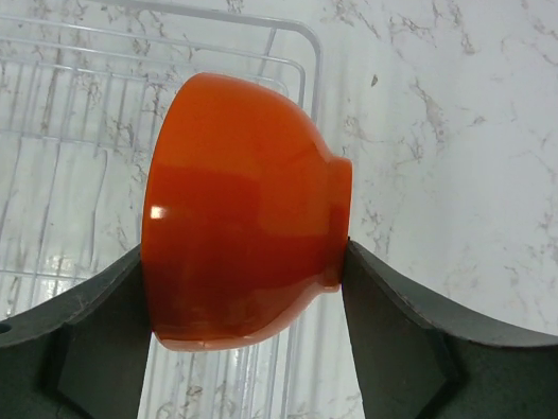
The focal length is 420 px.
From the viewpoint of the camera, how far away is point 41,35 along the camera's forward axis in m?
0.348

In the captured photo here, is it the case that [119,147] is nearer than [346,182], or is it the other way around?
[346,182]

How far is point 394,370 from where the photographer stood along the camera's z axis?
94 mm

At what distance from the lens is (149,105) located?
14.14 inches

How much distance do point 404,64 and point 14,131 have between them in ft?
1.187

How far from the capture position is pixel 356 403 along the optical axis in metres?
0.370

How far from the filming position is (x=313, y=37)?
38.4 cm

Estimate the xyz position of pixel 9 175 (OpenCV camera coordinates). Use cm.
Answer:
(-22.8, -2.9, 33.4)

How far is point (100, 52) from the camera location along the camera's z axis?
35.3 cm

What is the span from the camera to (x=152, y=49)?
1.194 feet

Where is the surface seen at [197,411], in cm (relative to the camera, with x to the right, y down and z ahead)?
(-6.8, 16.7, 34.6)

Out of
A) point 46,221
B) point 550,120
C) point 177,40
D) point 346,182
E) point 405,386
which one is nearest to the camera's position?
point 405,386

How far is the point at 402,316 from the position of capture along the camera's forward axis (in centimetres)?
8.7

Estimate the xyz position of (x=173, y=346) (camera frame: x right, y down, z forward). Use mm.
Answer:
(-34, 44, 134)

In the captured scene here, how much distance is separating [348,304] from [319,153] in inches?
2.05

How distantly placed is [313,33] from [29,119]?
0.266m

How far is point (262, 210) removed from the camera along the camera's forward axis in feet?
0.419

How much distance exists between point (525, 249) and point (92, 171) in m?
0.408

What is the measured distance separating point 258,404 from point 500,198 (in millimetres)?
295

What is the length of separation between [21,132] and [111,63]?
0.097 metres

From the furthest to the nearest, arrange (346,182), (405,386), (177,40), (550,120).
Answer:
(550,120) > (177,40) > (346,182) > (405,386)

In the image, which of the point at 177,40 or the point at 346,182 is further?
the point at 177,40

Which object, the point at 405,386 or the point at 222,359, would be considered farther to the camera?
the point at 222,359
